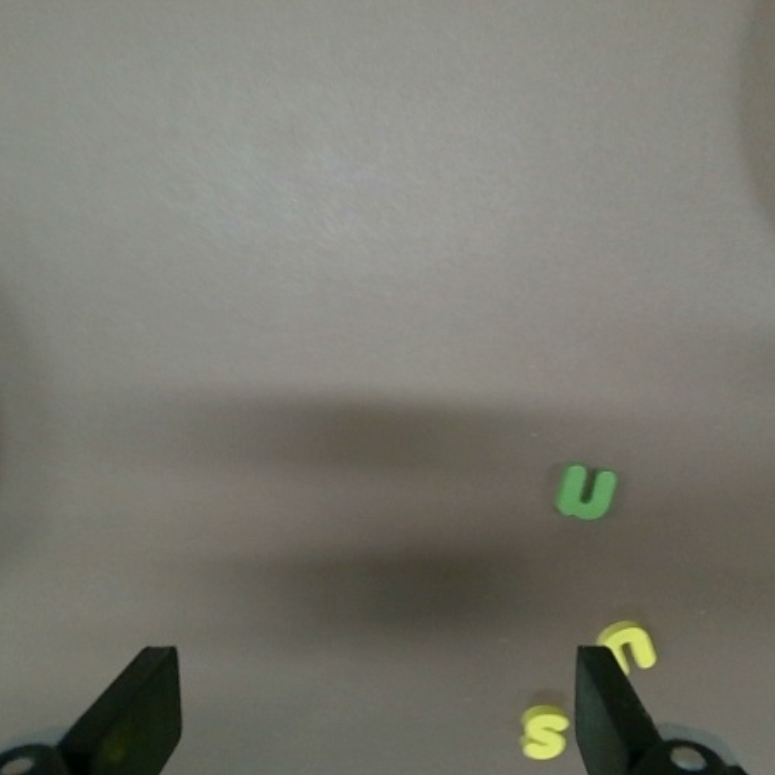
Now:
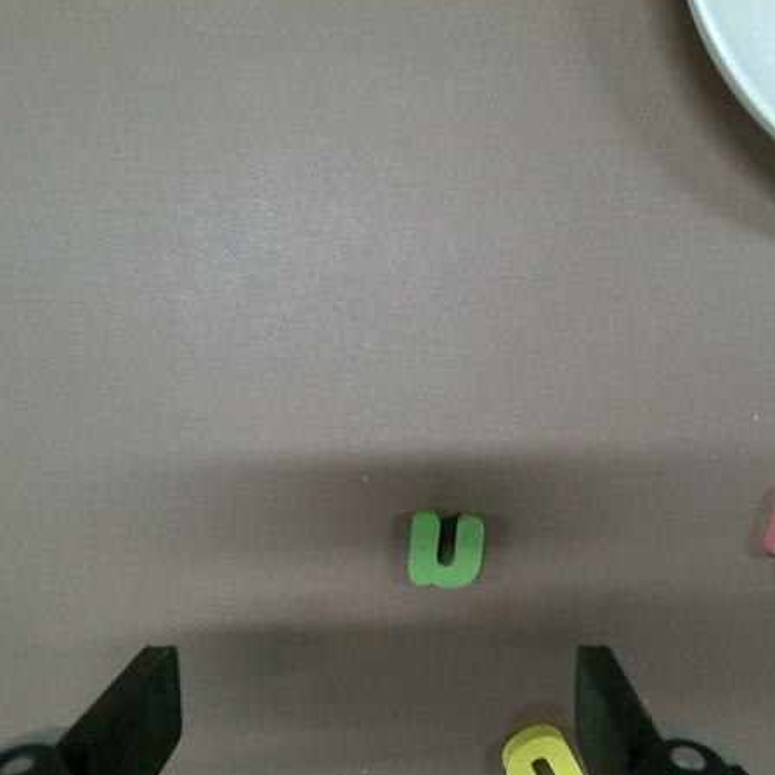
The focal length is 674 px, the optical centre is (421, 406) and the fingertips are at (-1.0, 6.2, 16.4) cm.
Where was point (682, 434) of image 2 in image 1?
[758, 429]
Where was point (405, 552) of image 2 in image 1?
[556, 490]
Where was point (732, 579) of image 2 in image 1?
out of view
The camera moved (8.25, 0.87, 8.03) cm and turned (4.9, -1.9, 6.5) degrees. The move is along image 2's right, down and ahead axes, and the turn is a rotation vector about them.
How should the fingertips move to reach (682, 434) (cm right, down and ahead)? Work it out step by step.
In image 1: (758, 429)
Lens distortion: small
Without the rotation = (758, 429) rotated by (-4.9, 1.9, -6.5) degrees = (792, 447)
Disparity in x = 792 − 682 = 110 px
Pixels from centre = 792 − 421 = 371 px
Depth = (focal length × move right − pixels from centre × move ahead) ÷ disparity = (674 × 8.25 − 371 × 8.03) ÷ 110 = (5560.5 − 2979.13) ÷ 110 = 2581.37 ÷ 110 = 23.5 cm
Right of the camera = (x − centre x) × depth ÷ focal length = (682 − 421) × 23.5 ÷ 674 = 9.1 cm
Down from the camera = (y − centre y) × depth ÷ focal length = (434 − 406) × 23.5 ÷ 674 = 1.0 cm
From the fingertips = (right, down, depth) − fingertips = (9.1, 1.0, 23.5) − (-1.0, 6.2, 16.4) = (10.1, -5.2, 7.1) cm
If I closed now, would that point be between the fingertips? no
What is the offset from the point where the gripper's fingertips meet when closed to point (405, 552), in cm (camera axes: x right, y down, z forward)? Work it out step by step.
In image 1: (556, 490)
Lens distortion: small
Without the rotation = (556, 490) rotated by (-4.9, 1.9, -6.5) degrees = (594, 532)
Disparity in x = 594 − 405 = 189 px
Pixels from centre = 594 − 421 = 173 px
Depth = (focal length × move right − pixels from centre × move ahead) ÷ disparity = (674 × 8.25 − 173 × 8.03) ÷ 189 = (5560.5 − 1389.19) ÷ 189 = 4171.31 ÷ 189 = 22.1 cm
Right of the camera = (x − centre x) × depth ÷ focal length = (405 − 421) × 22.1 ÷ 674 = -0.5 cm
Down from the camera = (y − centre y) × depth ÷ focal length = (552 − 406) × 22.1 ÷ 674 = 4.8 cm
From the fingertips = (right, down, depth) − fingertips = (-0.5, 4.8, 22.1) − (-1.0, 6.2, 16.4) = (0.5, -1.4, 5.7) cm
If I closed now, would that point be between the fingertips? no
